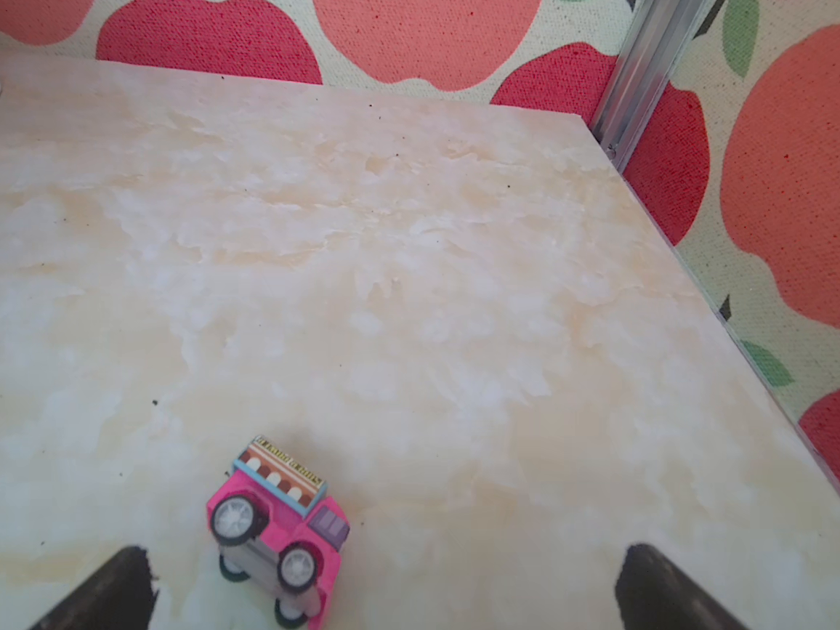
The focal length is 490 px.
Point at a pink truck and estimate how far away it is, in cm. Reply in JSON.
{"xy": [278, 527], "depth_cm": 14.3}
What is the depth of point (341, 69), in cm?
42.2
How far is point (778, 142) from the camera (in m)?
0.318
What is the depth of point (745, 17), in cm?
34.4
